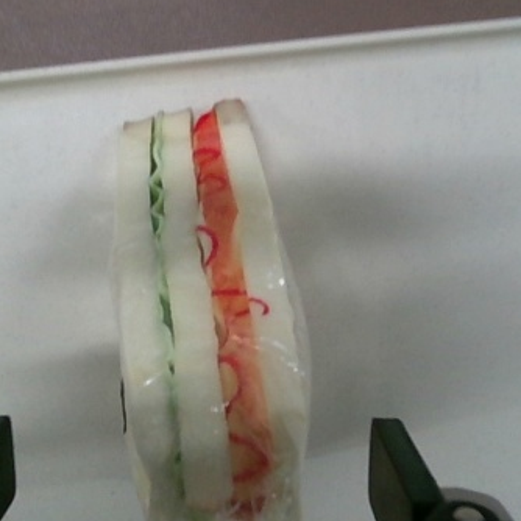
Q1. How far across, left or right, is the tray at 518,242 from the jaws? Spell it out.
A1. Right: thirteen centimetres

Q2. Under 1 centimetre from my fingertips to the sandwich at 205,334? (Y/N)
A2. N

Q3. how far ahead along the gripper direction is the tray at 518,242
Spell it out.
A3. Nine centimetres

